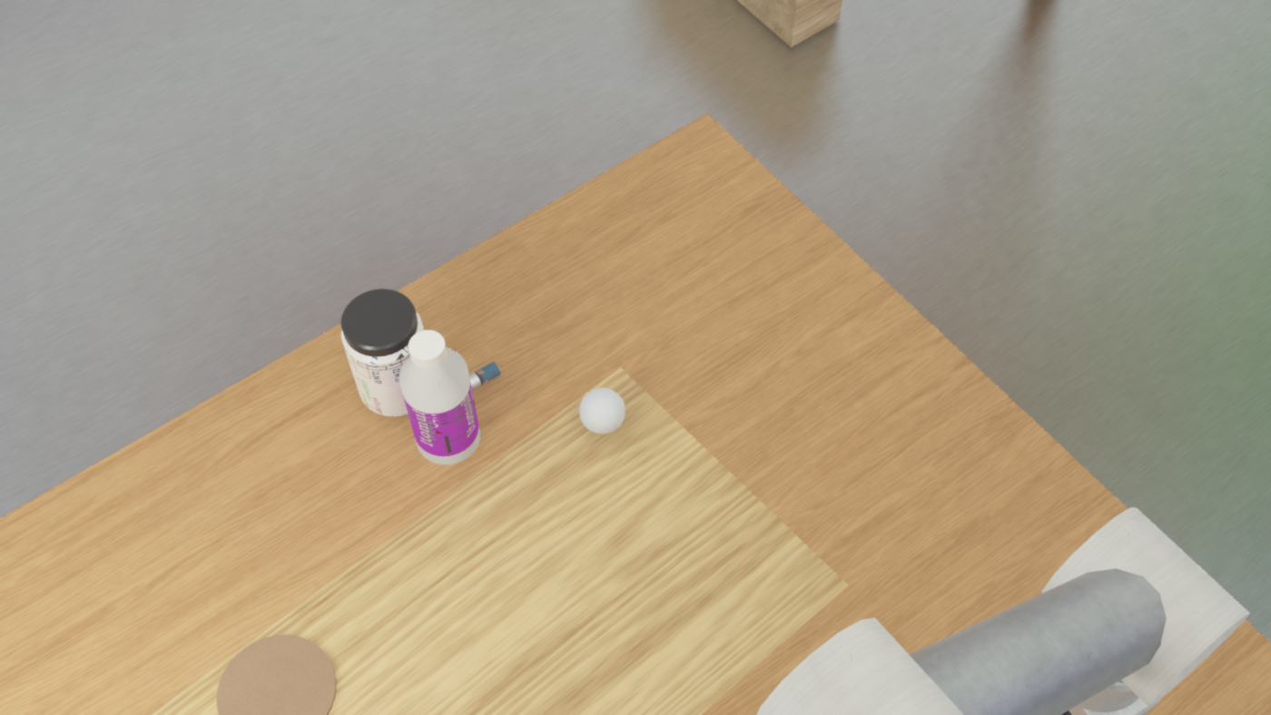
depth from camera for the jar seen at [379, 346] 121 centimeters
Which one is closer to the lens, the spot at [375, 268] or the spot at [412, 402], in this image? The spot at [412, 402]
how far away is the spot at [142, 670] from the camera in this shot 117 centimeters
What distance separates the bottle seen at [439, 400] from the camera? 119 centimeters
